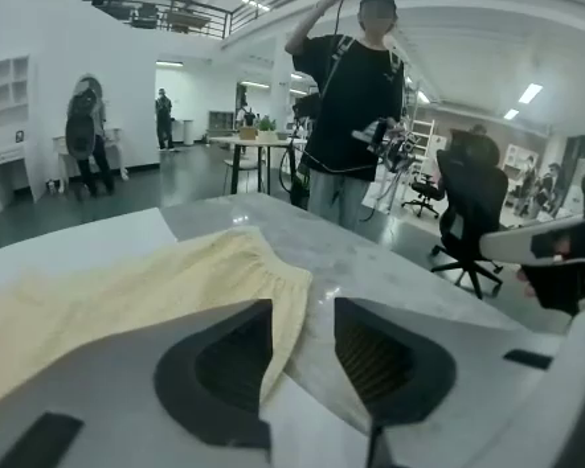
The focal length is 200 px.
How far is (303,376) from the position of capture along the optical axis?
0.161m

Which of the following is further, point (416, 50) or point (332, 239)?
point (416, 50)

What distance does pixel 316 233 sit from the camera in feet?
1.190

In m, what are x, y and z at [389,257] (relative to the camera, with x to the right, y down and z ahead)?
(0.163, 0.043, 0.319)

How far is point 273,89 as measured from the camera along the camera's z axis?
2.734 m

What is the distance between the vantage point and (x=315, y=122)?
0.813m

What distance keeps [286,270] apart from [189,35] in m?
5.631

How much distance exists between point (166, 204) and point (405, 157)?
220.2 cm

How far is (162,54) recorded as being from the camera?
2.957m

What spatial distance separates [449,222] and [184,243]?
1474 mm

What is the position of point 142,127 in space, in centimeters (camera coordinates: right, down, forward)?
(-239.9, -156.6, 246.3)

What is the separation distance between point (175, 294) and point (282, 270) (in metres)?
0.125

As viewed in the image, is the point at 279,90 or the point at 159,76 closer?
the point at 279,90

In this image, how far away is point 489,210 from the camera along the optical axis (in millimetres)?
796

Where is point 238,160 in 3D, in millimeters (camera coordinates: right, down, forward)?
(-452, -599, 1560)

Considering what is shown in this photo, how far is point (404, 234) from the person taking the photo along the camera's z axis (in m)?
1.944

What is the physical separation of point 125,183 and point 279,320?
316.5 centimetres

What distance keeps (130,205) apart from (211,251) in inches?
88.36

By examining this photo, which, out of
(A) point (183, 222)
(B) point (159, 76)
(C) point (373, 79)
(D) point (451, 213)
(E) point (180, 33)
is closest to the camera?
(A) point (183, 222)

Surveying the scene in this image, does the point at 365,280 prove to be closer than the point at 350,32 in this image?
Yes

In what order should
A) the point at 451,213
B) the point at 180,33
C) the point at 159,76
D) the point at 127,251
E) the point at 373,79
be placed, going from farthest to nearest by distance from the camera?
the point at 159,76 > the point at 180,33 > the point at 451,213 > the point at 373,79 > the point at 127,251

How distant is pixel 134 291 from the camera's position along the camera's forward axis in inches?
8.02

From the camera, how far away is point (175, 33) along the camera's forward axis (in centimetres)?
268.6
